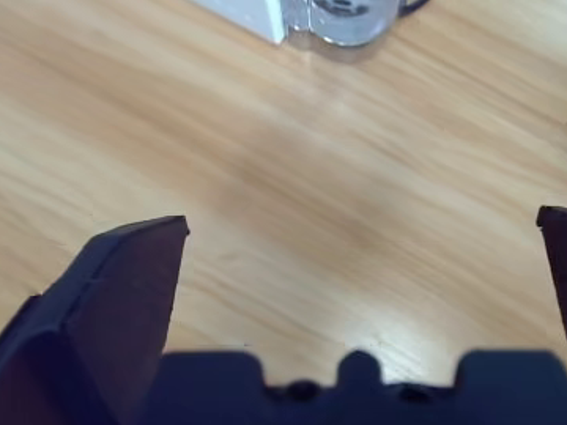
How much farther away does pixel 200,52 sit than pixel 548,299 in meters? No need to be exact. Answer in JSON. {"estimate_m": 0.06}
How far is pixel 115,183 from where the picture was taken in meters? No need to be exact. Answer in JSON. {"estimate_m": 0.35}
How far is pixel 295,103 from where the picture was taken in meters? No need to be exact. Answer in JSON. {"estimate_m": 0.35}
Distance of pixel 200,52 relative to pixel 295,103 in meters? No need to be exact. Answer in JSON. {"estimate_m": 0.08}
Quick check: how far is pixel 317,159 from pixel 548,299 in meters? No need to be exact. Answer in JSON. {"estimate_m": 0.19}
